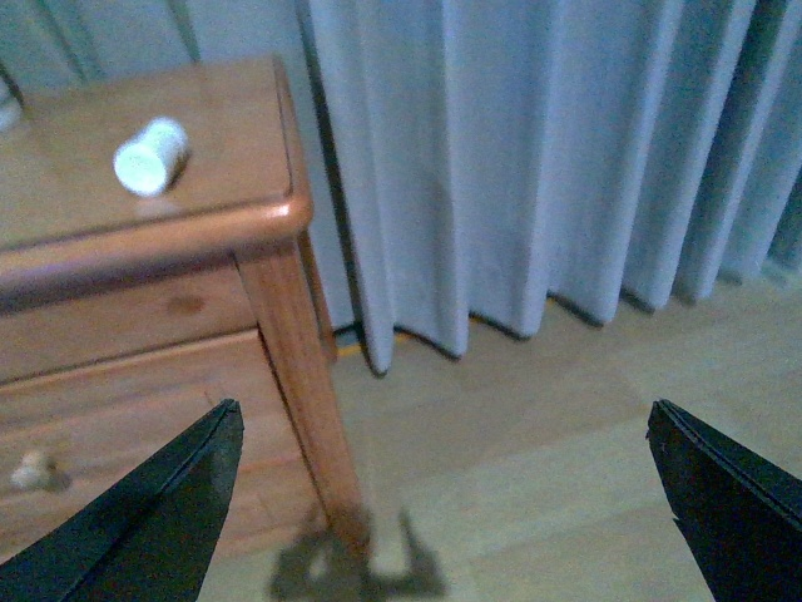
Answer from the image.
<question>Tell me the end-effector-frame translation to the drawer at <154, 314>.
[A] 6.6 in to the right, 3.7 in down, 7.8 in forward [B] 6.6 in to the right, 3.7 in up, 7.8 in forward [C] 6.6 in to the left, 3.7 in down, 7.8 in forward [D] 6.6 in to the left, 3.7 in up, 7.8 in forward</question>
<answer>C</answer>
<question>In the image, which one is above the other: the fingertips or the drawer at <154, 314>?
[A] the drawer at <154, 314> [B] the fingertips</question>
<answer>A</answer>
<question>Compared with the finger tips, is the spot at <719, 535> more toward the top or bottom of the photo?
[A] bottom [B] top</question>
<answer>A</answer>
